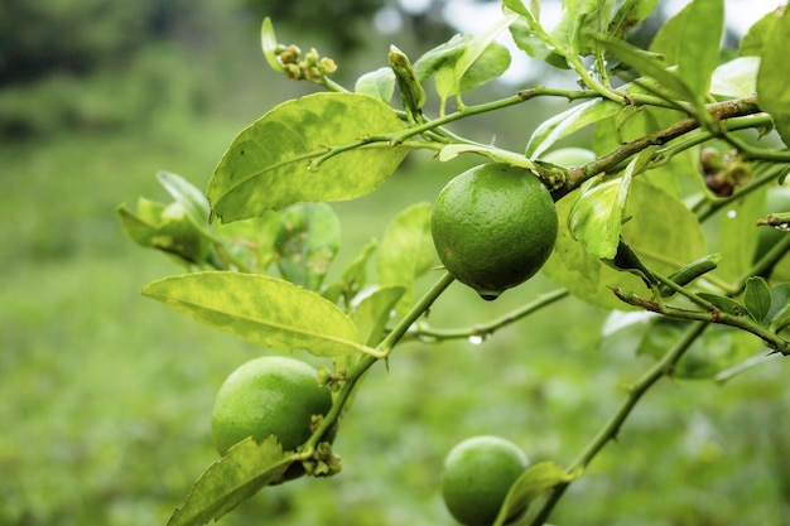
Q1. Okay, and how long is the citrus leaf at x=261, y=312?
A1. 0.080 m

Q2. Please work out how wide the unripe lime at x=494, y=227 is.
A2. 0.043 m

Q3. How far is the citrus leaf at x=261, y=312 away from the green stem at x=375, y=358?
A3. 0.047 m

